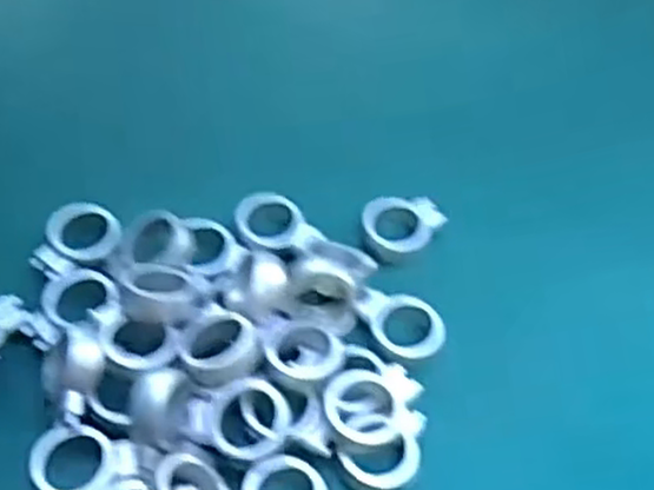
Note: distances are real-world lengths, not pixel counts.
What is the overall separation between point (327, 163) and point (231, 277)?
0.581 feet

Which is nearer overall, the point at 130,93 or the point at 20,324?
the point at 20,324

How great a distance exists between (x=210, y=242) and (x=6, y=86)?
16.7 centimetres

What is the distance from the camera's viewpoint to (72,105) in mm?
441

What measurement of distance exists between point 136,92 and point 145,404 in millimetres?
232

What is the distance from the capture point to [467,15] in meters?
0.523

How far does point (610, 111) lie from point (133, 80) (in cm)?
25.5

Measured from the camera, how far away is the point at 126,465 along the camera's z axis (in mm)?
280

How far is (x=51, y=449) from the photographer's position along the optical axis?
278 mm

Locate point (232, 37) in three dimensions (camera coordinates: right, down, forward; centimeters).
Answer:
(-5.4, -12.0, 50.8)

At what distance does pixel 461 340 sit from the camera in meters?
0.345

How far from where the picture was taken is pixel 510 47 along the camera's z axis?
0.509 m

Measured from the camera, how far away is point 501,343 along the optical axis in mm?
347

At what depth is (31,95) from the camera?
0.435 m

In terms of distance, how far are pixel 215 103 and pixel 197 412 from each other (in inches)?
9.38

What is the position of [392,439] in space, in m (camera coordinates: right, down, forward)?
(0.022, 0.064, 0.290)

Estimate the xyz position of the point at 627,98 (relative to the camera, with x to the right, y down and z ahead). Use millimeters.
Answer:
(161, -79, 477)

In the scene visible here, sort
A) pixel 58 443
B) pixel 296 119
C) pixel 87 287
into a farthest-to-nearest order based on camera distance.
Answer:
pixel 296 119, pixel 87 287, pixel 58 443

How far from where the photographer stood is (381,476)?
285 mm

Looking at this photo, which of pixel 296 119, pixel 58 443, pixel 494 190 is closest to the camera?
pixel 58 443

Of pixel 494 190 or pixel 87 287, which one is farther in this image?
pixel 494 190

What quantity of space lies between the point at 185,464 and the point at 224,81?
0.873 ft
